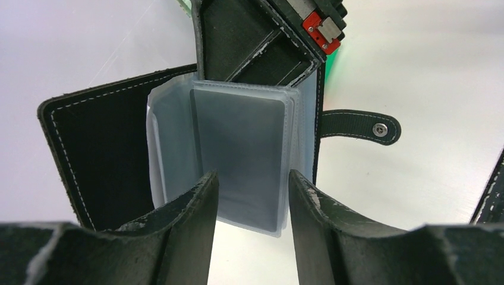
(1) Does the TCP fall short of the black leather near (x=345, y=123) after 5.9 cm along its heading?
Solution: No.
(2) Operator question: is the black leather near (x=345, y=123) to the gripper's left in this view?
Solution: No.
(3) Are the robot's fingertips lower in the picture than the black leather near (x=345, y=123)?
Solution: Yes.
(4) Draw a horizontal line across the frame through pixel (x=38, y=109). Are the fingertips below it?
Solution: Yes.
